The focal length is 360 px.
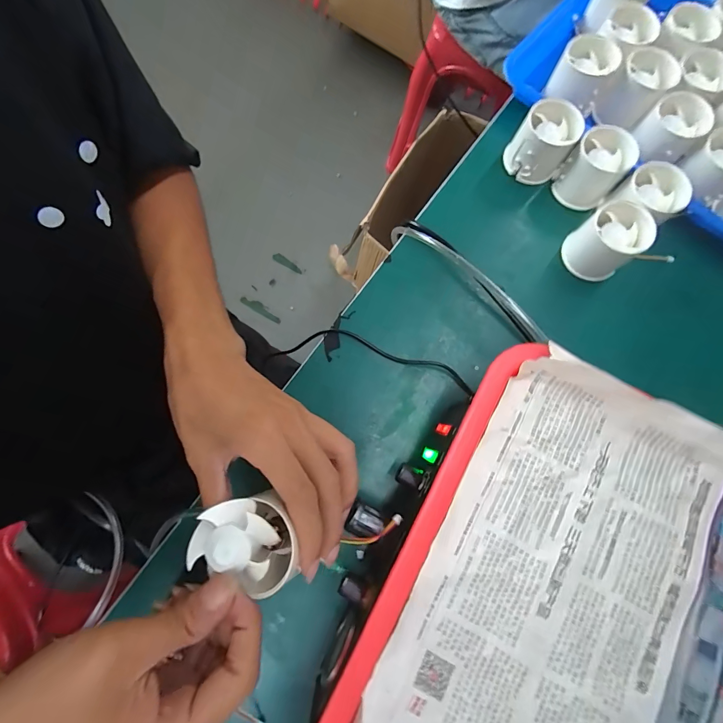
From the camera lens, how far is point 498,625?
0.707ft

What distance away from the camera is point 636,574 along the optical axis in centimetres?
22.2

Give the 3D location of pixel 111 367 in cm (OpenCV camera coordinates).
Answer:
(-27.3, 0.6, 39.7)

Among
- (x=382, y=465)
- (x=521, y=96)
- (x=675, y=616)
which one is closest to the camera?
(x=675, y=616)

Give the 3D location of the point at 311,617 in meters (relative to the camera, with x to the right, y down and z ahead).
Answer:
(-0.039, 0.202, 0.287)

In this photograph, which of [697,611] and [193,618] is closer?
[193,618]

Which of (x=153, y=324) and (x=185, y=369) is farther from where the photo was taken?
(x=153, y=324)

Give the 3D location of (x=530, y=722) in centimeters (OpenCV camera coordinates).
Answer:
(9.5, 20.3, 20.4)

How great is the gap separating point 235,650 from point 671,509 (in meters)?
0.27

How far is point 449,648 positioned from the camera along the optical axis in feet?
0.70

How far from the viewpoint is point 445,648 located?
212 millimetres

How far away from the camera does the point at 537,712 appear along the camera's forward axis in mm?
206

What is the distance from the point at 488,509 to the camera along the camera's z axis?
23.0 cm

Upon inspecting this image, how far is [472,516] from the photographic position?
229 millimetres

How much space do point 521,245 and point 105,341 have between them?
17.72 inches

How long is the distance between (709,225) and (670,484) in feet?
0.93

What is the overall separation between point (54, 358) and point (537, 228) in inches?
20.32

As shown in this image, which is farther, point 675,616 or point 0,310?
point 0,310

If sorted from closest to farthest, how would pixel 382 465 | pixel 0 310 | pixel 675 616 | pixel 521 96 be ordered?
pixel 675 616 < pixel 382 465 < pixel 0 310 < pixel 521 96

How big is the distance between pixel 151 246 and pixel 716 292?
0.54 meters

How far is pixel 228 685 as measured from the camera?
0.535 feet

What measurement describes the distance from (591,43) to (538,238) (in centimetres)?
19.6

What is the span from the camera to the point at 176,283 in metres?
0.27
